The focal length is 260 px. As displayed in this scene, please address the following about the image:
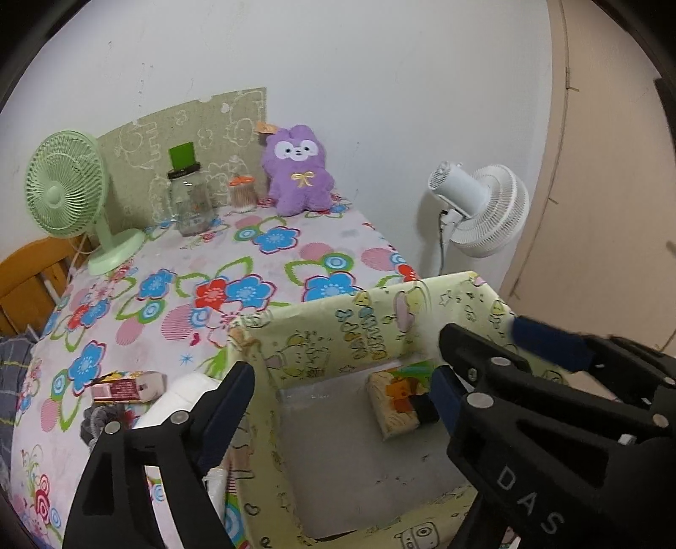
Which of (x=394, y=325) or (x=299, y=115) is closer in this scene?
(x=394, y=325)

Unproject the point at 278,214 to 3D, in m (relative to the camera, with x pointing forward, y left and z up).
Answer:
(0.502, 0.128, 0.165)

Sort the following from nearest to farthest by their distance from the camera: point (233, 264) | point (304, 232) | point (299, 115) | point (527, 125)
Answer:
point (233, 264)
point (304, 232)
point (299, 115)
point (527, 125)

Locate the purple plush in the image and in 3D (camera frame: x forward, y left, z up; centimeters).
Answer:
(298,169), at (47.3, 8.5, 25.2)

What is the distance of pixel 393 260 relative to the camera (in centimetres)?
38.6

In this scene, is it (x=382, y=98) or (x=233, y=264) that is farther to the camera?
(x=382, y=98)

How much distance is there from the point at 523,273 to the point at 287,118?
1.160 m

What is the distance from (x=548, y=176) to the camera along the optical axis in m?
0.726

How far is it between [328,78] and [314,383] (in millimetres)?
632

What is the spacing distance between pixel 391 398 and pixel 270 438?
3.63 inches

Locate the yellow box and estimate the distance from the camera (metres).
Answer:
(338,334), 0.185 metres

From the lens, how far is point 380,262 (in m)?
0.379

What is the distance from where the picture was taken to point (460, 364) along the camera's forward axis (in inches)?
3.83

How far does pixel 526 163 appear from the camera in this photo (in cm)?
76.8

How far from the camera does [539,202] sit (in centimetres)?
81.9

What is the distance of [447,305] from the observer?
20.4 centimetres

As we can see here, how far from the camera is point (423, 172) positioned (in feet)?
2.285

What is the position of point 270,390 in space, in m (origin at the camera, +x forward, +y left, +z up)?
(0.183, 0.053, -0.071)

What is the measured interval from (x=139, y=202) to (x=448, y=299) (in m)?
0.696
